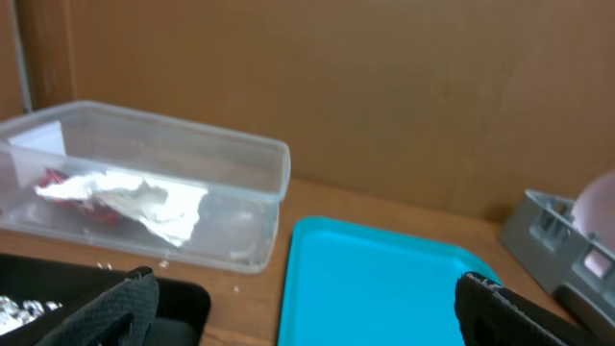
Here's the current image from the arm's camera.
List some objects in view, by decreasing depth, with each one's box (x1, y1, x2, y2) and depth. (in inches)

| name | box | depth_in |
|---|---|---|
| gray plastic dish rack | [499, 190, 615, 341] | 20.2 |
| clear plastic container | [0, 101, 290, 273] | 20.0 |
| blue tray | [278, 217, 498, 346] | 15.2 |
| silver foil wrapper | [35, 170, 208, 247] | 13.5 |
| black tray | [0, 254, 210, 346] | 11.0 |

